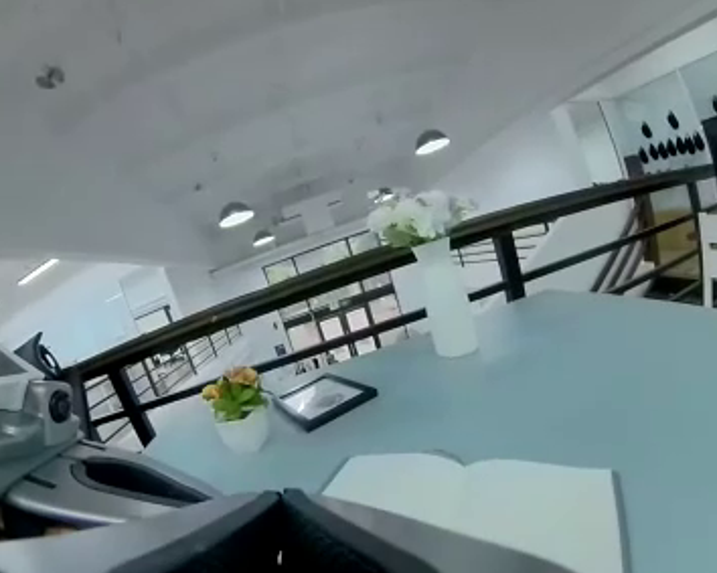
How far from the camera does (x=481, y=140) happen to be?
17.010ft

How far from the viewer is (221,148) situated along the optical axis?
4.13 metres

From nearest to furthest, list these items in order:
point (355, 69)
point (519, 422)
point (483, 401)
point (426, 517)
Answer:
point (426, 517) → point (519, 422) → point (483, 401) → point (355, 69)

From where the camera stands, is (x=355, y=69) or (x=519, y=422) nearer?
(x=519, y=422)

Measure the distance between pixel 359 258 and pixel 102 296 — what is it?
5.71m

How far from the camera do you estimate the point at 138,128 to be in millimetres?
3012

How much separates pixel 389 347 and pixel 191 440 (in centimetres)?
54.7

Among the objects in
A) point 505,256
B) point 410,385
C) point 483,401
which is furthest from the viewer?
point 505,256

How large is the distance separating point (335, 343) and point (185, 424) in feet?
1.66

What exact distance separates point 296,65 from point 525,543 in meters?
4.48

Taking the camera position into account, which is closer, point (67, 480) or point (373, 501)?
point (67, 480)

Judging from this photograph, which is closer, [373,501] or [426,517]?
[426,517]

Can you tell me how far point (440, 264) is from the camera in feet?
2.06

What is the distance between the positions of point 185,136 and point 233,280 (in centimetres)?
346.6

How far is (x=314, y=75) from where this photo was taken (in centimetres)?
373.3

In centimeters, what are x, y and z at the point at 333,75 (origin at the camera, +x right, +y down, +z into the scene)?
(-22.8, -286.0, 386.4)

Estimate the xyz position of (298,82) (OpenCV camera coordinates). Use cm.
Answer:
(-66.5, -272.0, 372.1)

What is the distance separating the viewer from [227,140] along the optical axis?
4064 mm

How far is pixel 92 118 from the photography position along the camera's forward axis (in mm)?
2425

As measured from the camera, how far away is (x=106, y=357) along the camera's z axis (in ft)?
2.59

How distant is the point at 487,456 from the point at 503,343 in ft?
1.16

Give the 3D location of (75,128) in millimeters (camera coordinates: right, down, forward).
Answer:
(-2960, -1949, 2386)

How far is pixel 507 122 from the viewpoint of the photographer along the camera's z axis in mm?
4589
